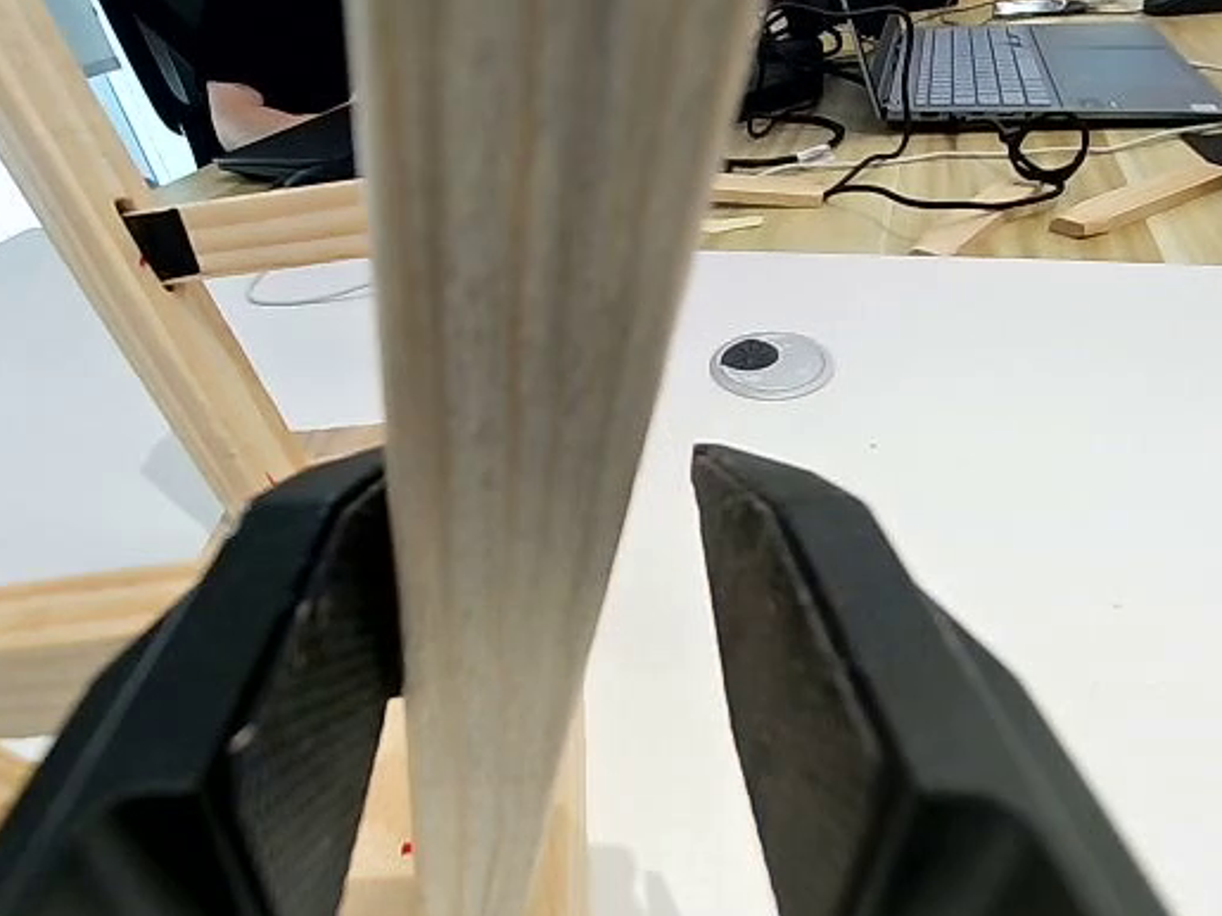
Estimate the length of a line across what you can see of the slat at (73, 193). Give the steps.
Real size: about 2.9 cm
Edges: (38, 215), (130, 160)
Size in pixels = sqrt((130 - 38)^2 + (215 - 160)^2) = 107 px
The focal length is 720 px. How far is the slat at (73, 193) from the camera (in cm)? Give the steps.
Distance from the camera = focal length * real size / size in pixels = 720 * 2.9 / 107 = 19.5 cm
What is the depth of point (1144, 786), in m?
0.17
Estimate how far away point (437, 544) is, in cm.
7.0
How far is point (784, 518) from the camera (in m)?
0.07
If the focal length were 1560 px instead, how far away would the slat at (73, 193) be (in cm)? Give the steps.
Distance from the camera = focal length * real size / size in pixels = 1560 * 2.9 / 107 = 42.3 cm
